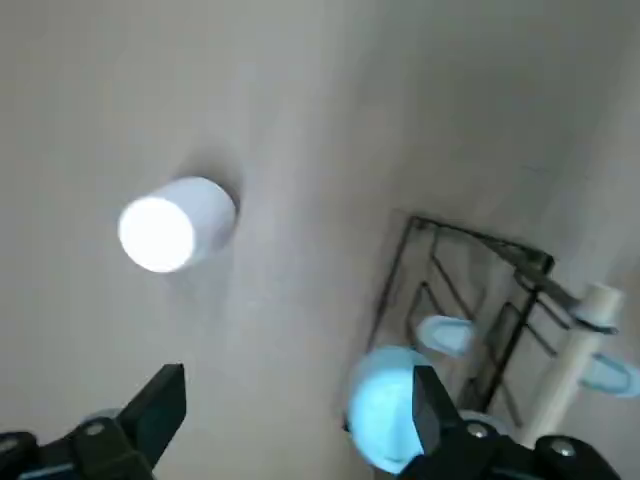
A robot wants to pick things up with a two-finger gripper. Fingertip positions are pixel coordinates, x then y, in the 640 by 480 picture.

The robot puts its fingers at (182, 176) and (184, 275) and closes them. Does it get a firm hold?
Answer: Yes

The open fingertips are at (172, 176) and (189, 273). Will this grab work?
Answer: Yes

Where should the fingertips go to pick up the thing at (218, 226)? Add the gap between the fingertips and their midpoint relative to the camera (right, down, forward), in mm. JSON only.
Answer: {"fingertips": [[155, 177], [201, 273]], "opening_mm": 83, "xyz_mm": [-113, -15, 307]}

